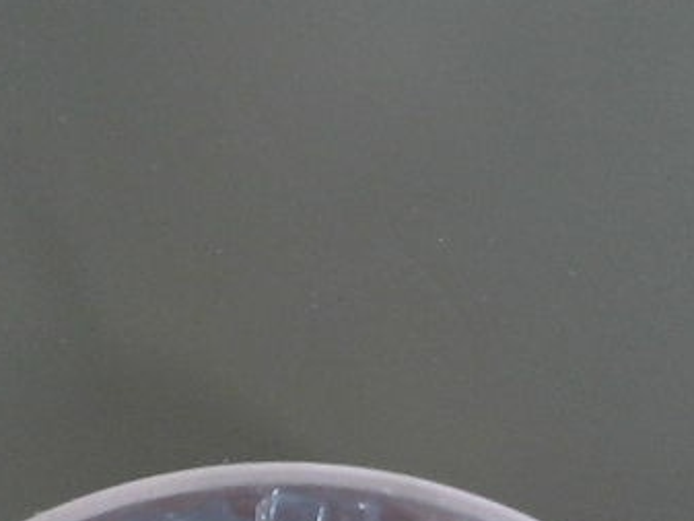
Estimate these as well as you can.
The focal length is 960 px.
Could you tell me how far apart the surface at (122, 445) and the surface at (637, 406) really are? 13.8 cm
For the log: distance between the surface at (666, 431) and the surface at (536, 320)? 4.5 cm
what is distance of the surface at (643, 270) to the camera 26.3 cm
